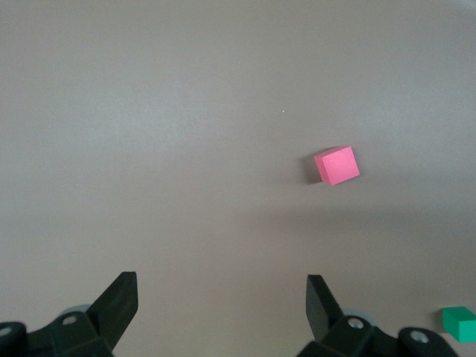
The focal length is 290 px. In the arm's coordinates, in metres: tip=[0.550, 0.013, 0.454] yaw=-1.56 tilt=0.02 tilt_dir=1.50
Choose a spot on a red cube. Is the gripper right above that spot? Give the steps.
Red cube: pixel (336, 164)
Where the gripper would land: (239, 191)
Offset right in the picture ≈ 0.191 m
Offset up in the picture ≈ 0.056 m
Picture right, in the arm's axes = (cos(yaw), sin(yaw)) = (cos(-1.56), sin(-1.56)) = (0.011, -1.000)
Picture up, in the arm's axes = (-sin(yaw), cos(yaw)) = (1.000, 0.011)
Move = offset right × picture right + offset up × picture up = 0.191 × (0.011, -1.000) + 0.056 × (1.000, 0.011) = (0.058, -0.190) m
New position = tip + move = (0.550, 0.013) + (0.058, -0.190) = (0.608, -0.177) m
Distance to move = √(0.058² + (-0.190)²) = 0.199 m
Lined up (within 0.02 m)? 0.199 ≥ 0.02, so no
